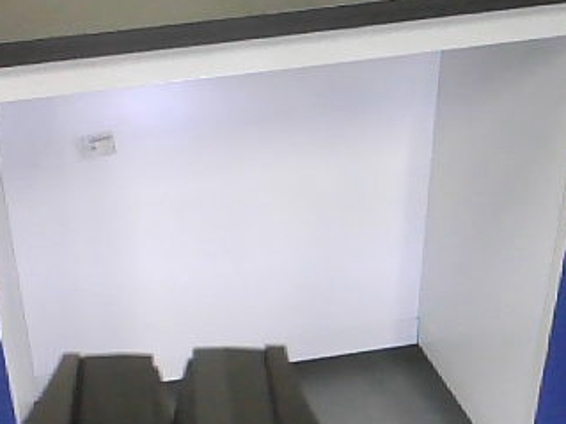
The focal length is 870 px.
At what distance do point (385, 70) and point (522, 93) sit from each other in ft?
0.821

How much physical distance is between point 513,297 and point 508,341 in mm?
74

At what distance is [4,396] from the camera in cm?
98.0

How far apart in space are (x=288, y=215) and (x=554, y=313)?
42.7cm

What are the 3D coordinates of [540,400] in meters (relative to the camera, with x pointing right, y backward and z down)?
(0.330, -1.208, 0.245)

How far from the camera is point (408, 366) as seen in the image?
5.111 ft

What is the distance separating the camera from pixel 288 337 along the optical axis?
59.27 inches

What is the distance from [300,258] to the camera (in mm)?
1441

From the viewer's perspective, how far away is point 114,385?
106mm

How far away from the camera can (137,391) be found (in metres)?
0.106

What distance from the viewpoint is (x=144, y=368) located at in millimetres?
111

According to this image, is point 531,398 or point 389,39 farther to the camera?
point 531,398

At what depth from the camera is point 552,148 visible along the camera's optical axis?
108.0cm

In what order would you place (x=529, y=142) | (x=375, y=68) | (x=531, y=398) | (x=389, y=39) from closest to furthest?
(x=389, y=39)
(x=529, y=142)
(x=531, y=398)
(x=375, y=68)

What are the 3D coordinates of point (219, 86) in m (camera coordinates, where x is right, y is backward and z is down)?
(-0.091, -1.254, -0.181)

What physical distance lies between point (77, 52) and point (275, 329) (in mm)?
799

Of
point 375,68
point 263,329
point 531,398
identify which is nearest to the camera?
point 531,398

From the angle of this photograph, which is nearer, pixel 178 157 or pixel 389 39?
pixel 389 39

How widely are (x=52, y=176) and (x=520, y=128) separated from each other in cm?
64.0

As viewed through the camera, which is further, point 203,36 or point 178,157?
point 178,157

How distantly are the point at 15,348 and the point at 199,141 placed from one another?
406 millimetres

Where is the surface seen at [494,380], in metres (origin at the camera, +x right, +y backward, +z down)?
(0.300, -1.325, 0.243)

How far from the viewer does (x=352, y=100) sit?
1329 millimetres
